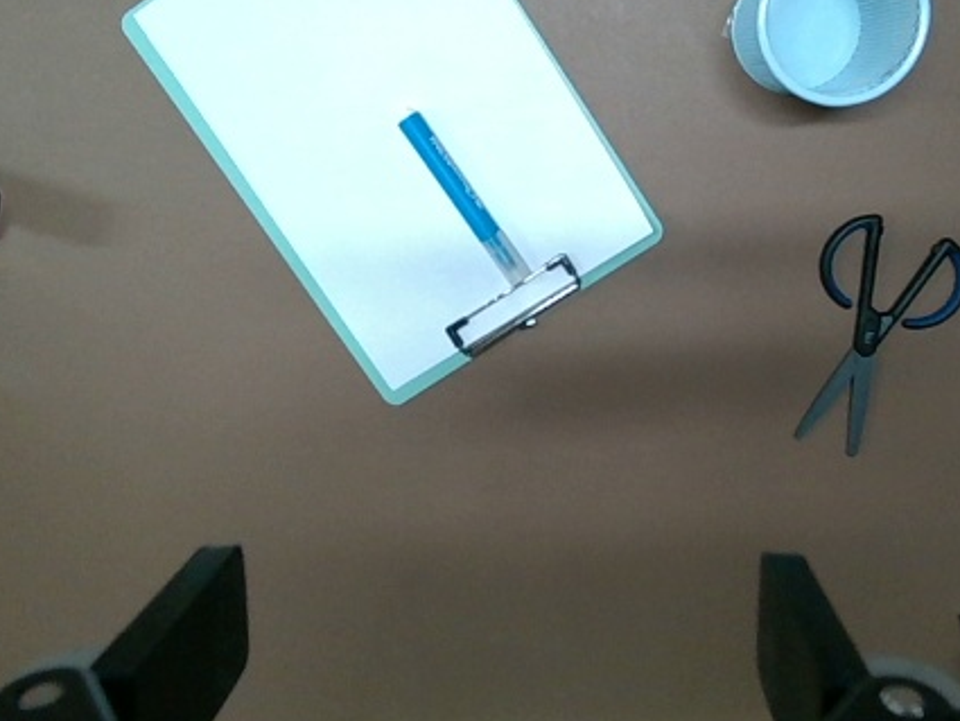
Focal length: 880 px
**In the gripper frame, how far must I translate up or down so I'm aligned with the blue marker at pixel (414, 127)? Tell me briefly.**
It's 9.6cm up in the gripper's frame.

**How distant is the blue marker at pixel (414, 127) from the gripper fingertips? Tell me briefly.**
About 42.2cm straight-line.

